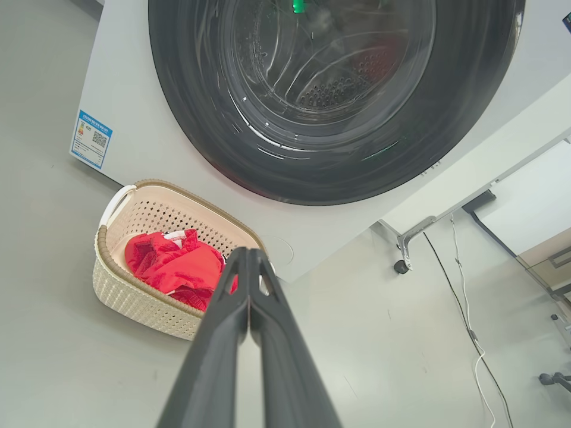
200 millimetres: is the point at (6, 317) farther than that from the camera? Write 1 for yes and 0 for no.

1

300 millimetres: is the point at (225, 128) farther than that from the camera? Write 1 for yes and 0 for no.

1

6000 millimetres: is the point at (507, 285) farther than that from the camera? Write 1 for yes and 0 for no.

0

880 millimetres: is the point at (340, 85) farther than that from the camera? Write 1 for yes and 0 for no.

0

